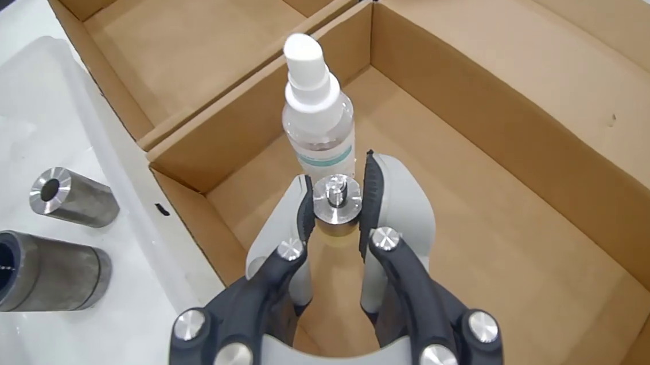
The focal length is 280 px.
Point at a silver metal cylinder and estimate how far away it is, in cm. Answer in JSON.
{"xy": [63, 194], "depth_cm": 19.0}
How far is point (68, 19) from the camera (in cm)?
28.3
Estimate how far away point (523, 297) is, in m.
0.187
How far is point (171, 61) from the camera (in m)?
0.295
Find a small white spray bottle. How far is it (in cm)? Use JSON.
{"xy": [318, 112], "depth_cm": 12.6}
